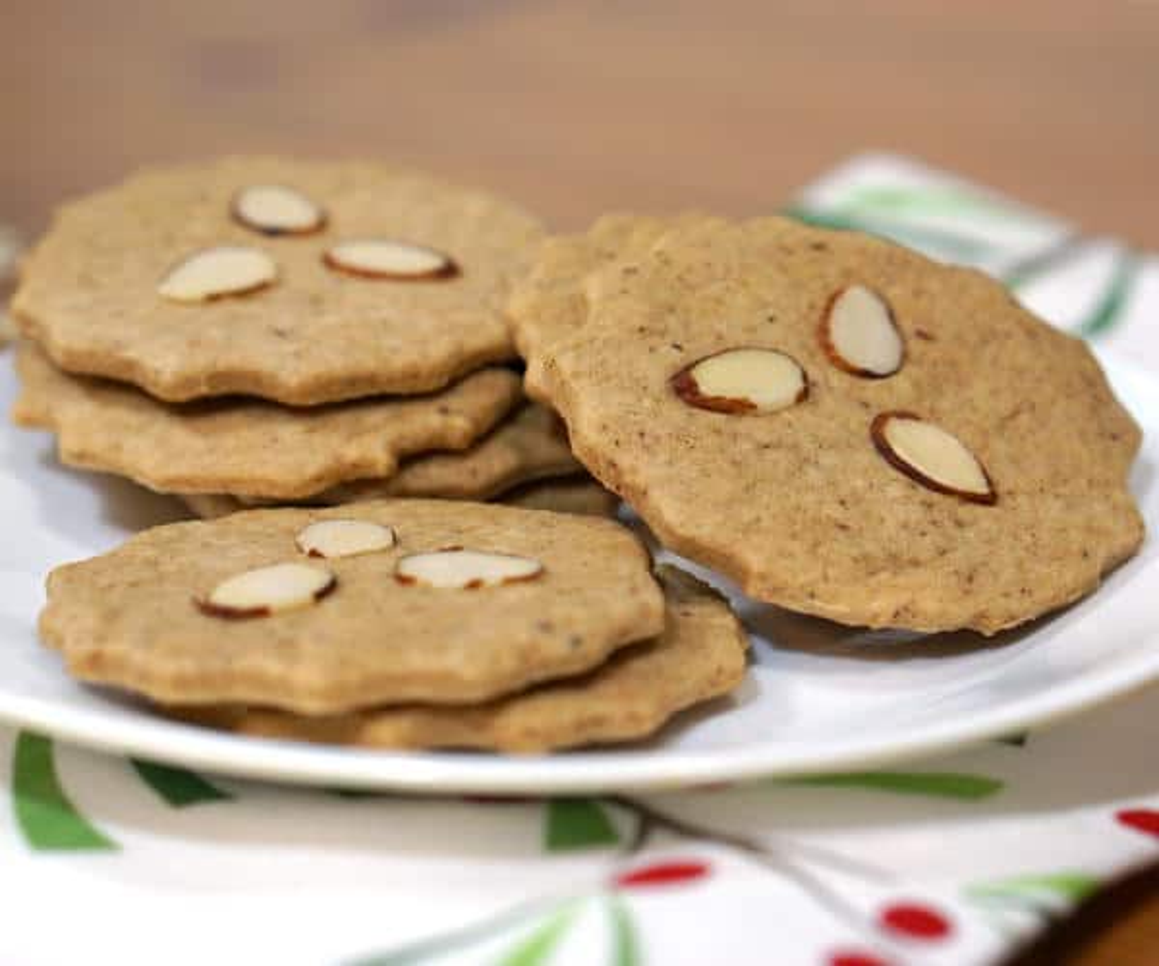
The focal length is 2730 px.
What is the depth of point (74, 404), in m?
0.356
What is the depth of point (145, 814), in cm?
30.0
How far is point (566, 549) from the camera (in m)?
0.320
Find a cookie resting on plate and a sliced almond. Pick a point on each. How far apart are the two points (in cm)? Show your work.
Cookie resting on plate: pixel (845, 427), depth ≈ 33.7 cm
Sliced almond: pixel (464, 568), depth ≈ 30.8 cm
Difference across the image ≈ 4.9 cm
Depth difference = 33.7 - 30.8 = 2.9 cm
Straight-line distance = √(difference across the image² + depth difference²) = √(4.9² + 2.9²) = 5.7 cm
